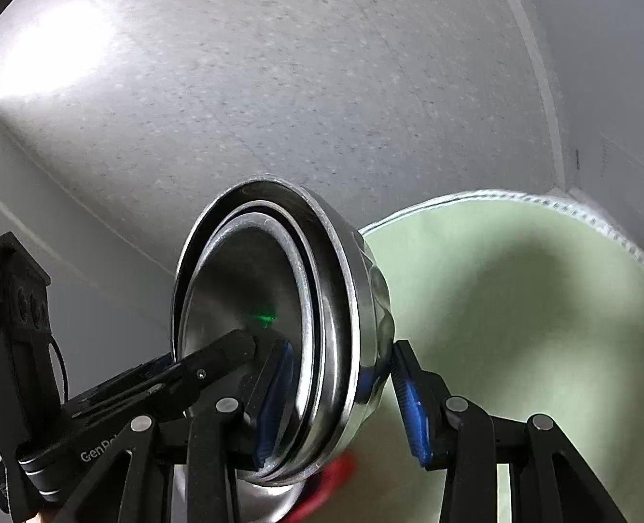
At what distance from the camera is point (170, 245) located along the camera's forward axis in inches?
53.62

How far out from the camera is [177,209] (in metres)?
1.237

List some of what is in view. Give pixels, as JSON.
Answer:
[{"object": "pale green cloth", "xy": [539, 340]}]

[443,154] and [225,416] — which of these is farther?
[443,154]

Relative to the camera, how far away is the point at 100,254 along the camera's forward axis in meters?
1.061

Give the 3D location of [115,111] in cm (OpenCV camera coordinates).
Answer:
(-85.2, -62.3, 89.2)

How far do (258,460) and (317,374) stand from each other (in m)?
0.043

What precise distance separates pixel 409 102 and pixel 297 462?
1185 mm

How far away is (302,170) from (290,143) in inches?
4.95

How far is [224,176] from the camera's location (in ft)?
3.815

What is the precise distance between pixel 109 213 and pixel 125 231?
131mm

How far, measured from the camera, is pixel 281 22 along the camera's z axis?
789mm

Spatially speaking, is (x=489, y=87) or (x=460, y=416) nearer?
(x=460, y=416)

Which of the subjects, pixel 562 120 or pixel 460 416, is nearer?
pixel 460 416

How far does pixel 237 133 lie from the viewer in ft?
3.454

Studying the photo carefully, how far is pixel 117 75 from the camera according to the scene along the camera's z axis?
2.613ft

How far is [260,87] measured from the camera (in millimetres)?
944

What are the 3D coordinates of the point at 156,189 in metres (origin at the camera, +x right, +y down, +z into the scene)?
(-0.739, -0.327, 1.159)
